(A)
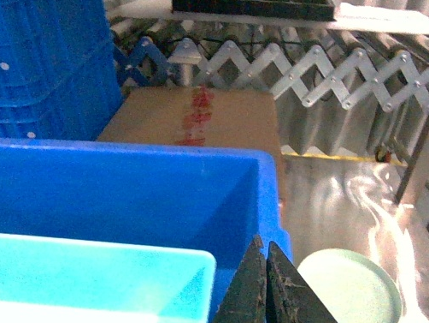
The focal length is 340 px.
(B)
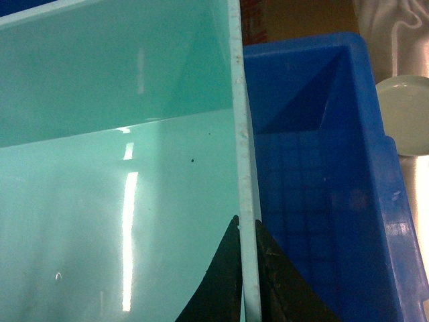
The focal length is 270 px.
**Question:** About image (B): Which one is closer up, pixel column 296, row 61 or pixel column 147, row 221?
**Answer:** Pixel column 147, row 221.

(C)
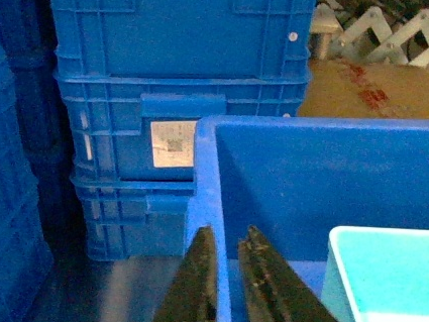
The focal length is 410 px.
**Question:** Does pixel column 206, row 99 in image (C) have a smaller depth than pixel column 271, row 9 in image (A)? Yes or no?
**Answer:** Yes.

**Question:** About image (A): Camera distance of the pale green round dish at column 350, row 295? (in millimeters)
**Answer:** 650 mm.

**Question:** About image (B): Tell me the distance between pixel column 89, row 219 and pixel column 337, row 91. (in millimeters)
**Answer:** 262 mm.

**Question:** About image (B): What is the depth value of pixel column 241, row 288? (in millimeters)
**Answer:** 70 mm.

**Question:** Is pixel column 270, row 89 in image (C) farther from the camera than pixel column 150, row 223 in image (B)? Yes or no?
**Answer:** Yes.

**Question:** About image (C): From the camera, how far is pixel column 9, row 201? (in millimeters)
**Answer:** 490 mm.

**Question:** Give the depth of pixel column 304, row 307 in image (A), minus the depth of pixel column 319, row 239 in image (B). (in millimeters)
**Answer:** -291 mm.

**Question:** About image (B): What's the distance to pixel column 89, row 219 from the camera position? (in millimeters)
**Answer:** 194 mm.

